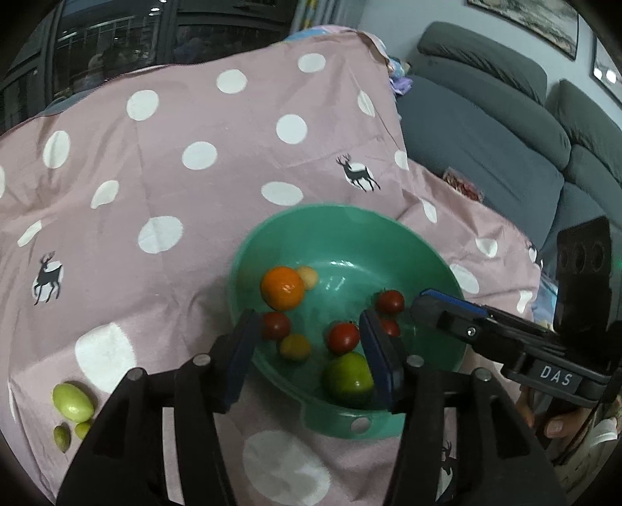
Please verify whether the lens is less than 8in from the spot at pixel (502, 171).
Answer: No.
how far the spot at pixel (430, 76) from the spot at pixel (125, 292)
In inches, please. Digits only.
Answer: 41.3
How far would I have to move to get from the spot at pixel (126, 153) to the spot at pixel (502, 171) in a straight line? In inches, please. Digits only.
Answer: 35.7
